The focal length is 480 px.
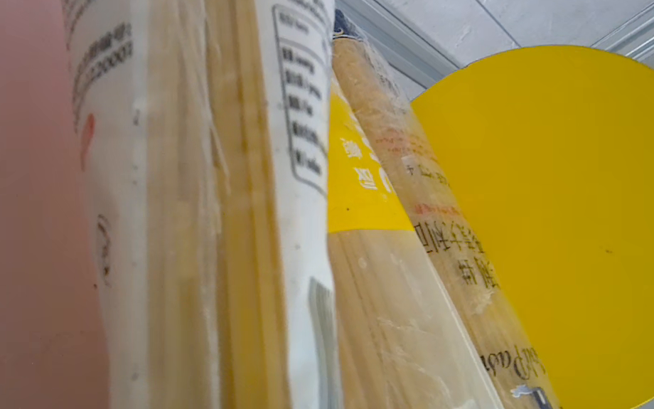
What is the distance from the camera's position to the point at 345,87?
0.815ft

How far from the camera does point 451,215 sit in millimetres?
238

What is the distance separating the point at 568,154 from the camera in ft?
0.914

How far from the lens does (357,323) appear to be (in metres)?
0.142

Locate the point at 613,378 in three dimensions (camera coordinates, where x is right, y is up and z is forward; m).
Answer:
(0.130, -0.077, 0.250)

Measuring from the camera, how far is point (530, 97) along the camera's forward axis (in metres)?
0.292

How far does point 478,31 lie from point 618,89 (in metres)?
0.275

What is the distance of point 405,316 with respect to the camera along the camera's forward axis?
0.154m

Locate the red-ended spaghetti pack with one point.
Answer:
(200, 273)

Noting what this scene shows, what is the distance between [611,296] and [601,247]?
0.022 m

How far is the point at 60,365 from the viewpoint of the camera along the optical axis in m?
0.100

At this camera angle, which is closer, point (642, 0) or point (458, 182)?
point (458, 182)

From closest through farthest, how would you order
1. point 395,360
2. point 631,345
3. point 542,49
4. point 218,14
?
point 218,14
point 395,360
point 631,345
point 542,49

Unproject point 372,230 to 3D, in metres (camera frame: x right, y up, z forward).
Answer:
(0.014, -0.009, 0.167)

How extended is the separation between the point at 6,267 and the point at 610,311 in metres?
0.261

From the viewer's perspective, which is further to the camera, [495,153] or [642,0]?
[642,0]

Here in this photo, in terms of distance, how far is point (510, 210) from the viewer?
29.1 centimetres

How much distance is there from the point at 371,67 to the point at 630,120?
0.124 metres
